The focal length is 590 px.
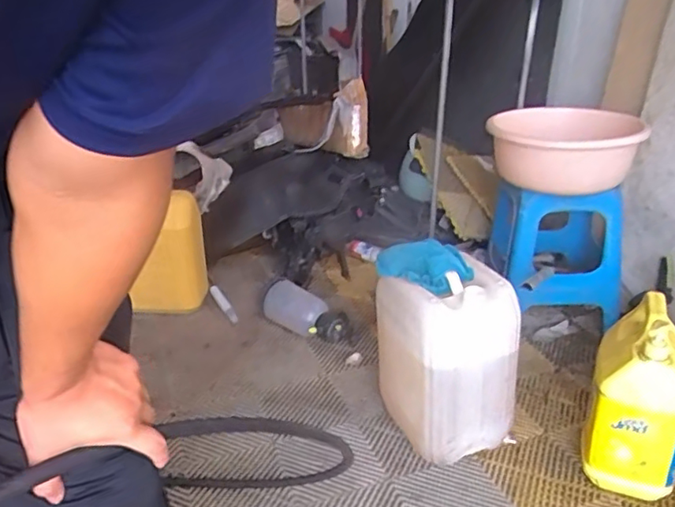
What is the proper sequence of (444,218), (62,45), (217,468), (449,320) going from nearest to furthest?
(62,45) < (449,320) < (217,468) < (444,218)

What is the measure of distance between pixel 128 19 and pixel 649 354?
108.9cm

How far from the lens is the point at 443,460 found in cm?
125.1

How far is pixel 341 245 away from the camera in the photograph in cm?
220.4

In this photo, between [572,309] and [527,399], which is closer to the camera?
[527,399]

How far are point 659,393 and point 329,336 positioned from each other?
0.875 m

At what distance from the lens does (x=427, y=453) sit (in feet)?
4.153

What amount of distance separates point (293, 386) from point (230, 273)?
0.825 metres

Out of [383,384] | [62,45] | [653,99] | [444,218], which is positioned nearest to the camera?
[62,45]

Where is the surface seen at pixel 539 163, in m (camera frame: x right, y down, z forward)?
(0.575, -0.256, 1.681)

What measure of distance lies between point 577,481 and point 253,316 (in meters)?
1.056

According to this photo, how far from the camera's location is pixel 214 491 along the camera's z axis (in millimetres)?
1225

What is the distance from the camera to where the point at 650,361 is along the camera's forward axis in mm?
1071

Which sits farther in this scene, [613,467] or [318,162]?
[318,162]

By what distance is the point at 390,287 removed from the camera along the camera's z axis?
1249 mm

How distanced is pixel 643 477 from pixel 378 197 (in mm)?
1460

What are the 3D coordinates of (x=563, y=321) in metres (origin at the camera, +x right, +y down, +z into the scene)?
(0.707, 0.211, 1.852)

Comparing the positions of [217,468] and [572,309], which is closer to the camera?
[217,468]

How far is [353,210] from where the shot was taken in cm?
222.5

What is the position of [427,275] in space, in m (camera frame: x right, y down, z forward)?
(0.191, 0.046, 1.253)

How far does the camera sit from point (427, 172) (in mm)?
2233

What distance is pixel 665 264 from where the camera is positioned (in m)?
1.724

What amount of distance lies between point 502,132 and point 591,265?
0.539 meters
